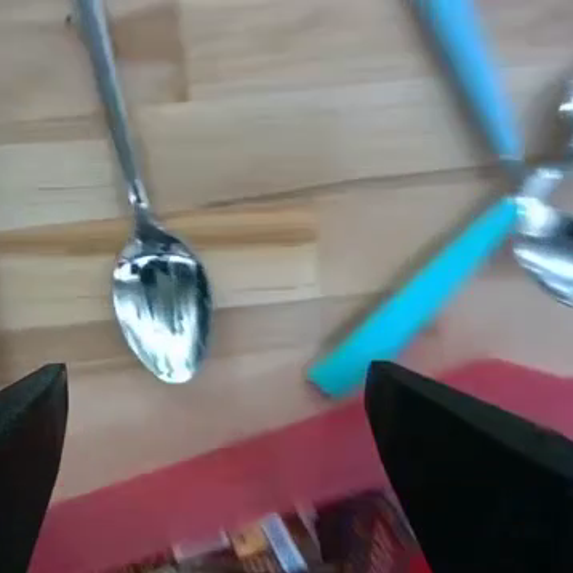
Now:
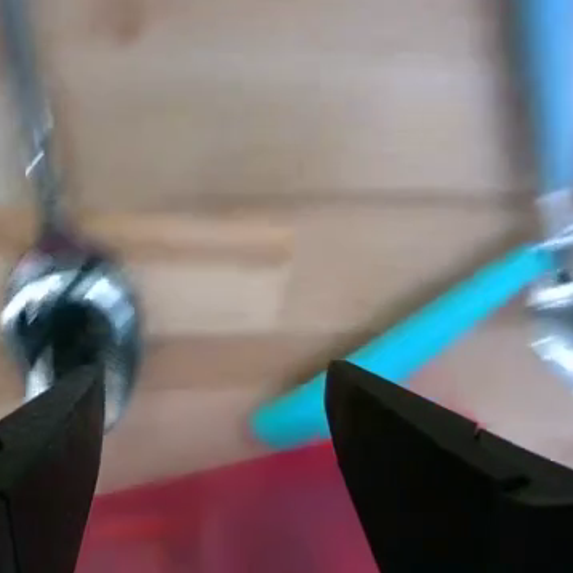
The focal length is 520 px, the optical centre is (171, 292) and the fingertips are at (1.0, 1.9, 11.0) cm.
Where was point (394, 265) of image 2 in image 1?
[401, 234]
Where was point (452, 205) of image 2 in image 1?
[433, 181]
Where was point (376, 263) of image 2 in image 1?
[385, 232]
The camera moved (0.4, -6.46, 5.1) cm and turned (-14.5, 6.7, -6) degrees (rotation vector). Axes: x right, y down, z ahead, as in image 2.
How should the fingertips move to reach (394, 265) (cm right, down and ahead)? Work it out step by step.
Match in image 1: (401, 234)
Lens distortion: small
Corrected for the turn = (401, 234) rotated by (14.5, -6.7, 6) degrees = (354, 122)
Disparity in y = 122 − 265 = -143 px
Pixels from centre = 122 − 292 = -170 px
Depth = (focal length × move down − pixels from centre × move ahead) / disparity = (520 × (-6.46) − (-170) × 5.1) / (-143) = (-3359.2 − (-867)) / (-143) = -2492.2 / (-143) = 17.4 cm
Right of the camera = (x − centre x) × depth / focal length = (394 − 171) × 17.4 / 520 = 7.5 cm
Down from the camera = (y − centre y) × depth / focal length = (265 − 292) × 17.4 / 520 = -0.9 cm
From the fingertips = (right, down, depth) − fingertips = (7.5, -0.9, 17.4) − (1.0, 1.9, 11.0) = (6.5, -2.8, 6.4) cm
Between the fingers? no
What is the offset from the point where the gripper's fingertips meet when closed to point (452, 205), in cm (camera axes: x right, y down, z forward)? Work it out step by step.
Match in image 1: (433, 181)
Lens distortion: small
Corrected for the turn = (433, 181) rotated by (14.5, -6.7, 6) degrees = (396, 70)
Disparity in y = 70 − 205 = -135 px
Pixels from centre = 70 − 292 = -222 px
Depth = (focal length × move down − pixels from centre × move ahead) / disparity = (520 × (-6.46) − (-222) × 5.1) / (-135) = (-3359.2 − (-1132.2)) / (-135) = -2227 / (-135) = 16.5 cm
Right of the camera = (x − centre x) × depth / focal length = (452 − 171) × 16.5 / 520 = 8.9 cm
Down from the camera = (y − centre y) × depth / focal length = (205 − 292) × 16.5 / 520 = -2.8 cm
From the fingertips = (right, down, depth) − fingertips = (8.9, -2.8, 16.5) − (1.0, 1.9, 11.0) = (7.9, -4.7, 5.5) cm
Between the fingers? no
